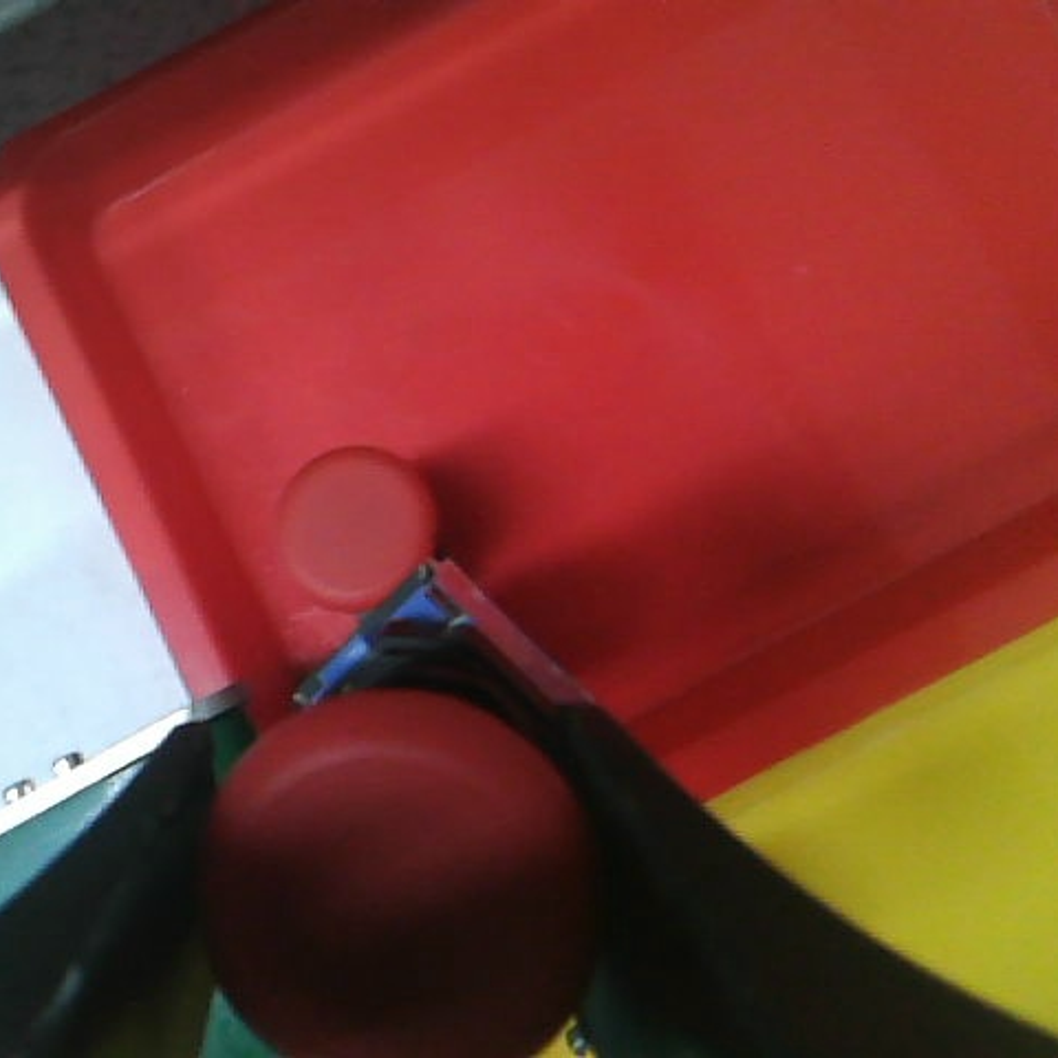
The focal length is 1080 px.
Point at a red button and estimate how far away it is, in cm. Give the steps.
Position in the image: (404, 871)
Edges: (206, 873), (594, 873)
Size in the image = 594 - 206 = 388 px
Physical size ≈ 3.2 cm
Distance = focal length * physical size / size in the image = 1080 * 3.2 / 388 = 8.9 cm
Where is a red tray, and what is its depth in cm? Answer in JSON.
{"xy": [737, 289], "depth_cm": 32.2}
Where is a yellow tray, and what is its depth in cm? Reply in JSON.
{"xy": [946, 838], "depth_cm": 29.4}
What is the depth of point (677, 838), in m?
0.085
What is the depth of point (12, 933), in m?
0.075
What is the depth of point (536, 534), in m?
0.317
